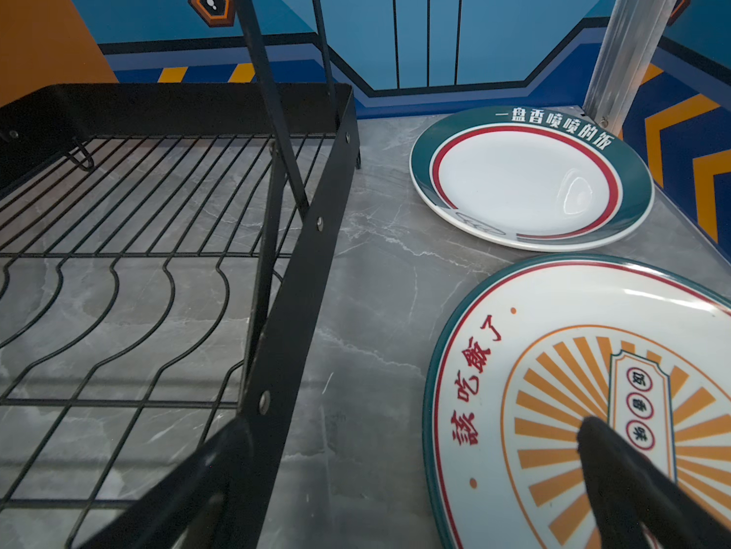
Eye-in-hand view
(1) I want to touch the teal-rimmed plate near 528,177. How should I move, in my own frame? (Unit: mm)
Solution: Right by 104mm / up by 5mm / forward by 242mm
